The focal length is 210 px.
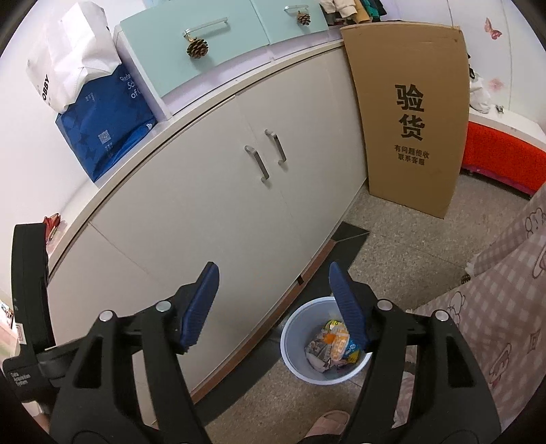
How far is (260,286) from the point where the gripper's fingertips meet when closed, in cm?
55.2

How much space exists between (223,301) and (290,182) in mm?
387

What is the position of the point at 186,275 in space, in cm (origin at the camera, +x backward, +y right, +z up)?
(-43.0, -19.8, -14.8)

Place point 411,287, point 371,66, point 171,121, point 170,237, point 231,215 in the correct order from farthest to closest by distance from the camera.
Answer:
point 411,287, point 371,66, point 231,215, point 170,237, point 171,121

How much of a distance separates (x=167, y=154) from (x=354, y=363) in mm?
773

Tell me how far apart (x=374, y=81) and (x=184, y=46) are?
1.999 ft

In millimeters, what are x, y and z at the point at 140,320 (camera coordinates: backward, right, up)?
(-65, -55, -45)

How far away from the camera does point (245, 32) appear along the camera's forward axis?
1.358 ft

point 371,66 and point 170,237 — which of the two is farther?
point 371,66

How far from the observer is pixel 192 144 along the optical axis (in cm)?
35.8

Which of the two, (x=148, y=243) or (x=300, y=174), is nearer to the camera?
(x=148, y=243)

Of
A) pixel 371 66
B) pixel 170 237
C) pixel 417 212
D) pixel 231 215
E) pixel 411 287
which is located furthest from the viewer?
pixel 417 212

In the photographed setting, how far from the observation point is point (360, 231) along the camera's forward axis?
90.4cm

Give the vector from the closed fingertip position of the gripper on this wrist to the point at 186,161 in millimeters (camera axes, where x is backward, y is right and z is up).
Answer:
(-230, -165, 126)

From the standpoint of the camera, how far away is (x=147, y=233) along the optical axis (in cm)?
34.0

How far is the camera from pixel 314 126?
0.589 meters

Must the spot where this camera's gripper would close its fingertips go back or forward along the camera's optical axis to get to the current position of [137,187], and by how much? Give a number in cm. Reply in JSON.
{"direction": "forward", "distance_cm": 17.7}

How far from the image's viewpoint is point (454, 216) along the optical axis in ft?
2.409

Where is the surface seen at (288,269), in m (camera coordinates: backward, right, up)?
(-0.727, 0.049, -0.210)

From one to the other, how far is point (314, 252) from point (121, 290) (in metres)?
0.691

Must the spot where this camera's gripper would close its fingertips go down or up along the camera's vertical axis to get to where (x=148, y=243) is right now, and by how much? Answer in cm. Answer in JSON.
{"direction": "down", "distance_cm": 2.7}

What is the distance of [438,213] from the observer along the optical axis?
2.497ft

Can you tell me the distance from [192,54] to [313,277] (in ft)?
2.877

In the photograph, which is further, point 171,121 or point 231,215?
point 231,215

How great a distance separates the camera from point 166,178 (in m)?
0.341

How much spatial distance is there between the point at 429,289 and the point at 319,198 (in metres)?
0.568

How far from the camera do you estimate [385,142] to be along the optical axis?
0.741 metres
